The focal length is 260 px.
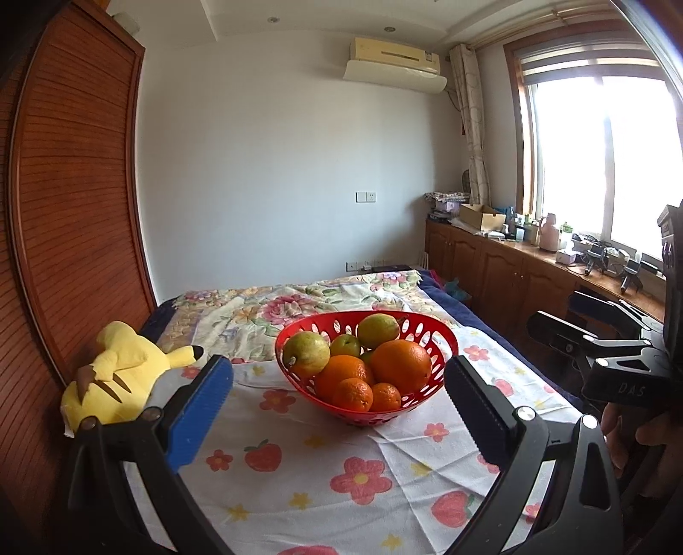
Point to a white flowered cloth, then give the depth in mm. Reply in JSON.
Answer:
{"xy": [342, 470], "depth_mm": 254}

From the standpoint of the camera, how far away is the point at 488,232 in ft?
5.17

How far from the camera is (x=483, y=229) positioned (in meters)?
1.60

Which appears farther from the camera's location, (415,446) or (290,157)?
(290,157)

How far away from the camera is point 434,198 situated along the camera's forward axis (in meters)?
2.07

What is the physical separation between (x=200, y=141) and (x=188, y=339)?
1.59m

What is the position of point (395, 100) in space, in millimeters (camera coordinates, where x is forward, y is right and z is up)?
(1819, 483, 1578)

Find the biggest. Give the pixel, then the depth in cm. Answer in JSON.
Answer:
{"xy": [400, 366], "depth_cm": 31.3}

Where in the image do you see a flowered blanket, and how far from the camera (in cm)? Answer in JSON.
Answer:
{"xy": [307, 303], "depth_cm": 125.1}

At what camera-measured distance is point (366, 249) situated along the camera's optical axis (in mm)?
2264

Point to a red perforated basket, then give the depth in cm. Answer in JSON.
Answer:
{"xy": [431, 331], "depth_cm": 38.3}

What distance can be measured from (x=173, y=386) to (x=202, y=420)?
39.5cm

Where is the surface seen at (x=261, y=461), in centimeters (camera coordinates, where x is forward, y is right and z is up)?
(26.1, -9.6, -22.1)

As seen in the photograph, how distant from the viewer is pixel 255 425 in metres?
0.32

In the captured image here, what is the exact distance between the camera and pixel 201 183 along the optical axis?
69.03 inches

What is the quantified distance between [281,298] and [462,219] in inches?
57.84

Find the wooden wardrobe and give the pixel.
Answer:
[73,192]

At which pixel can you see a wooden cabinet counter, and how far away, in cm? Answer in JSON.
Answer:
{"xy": [534, 265], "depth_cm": 116.5}

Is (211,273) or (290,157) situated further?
(211,273)

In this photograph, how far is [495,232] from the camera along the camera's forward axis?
5.112 feet

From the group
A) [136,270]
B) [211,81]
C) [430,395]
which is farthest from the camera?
[211,81]

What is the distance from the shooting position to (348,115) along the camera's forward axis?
5.933 ft

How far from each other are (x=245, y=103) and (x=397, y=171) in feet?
4.53
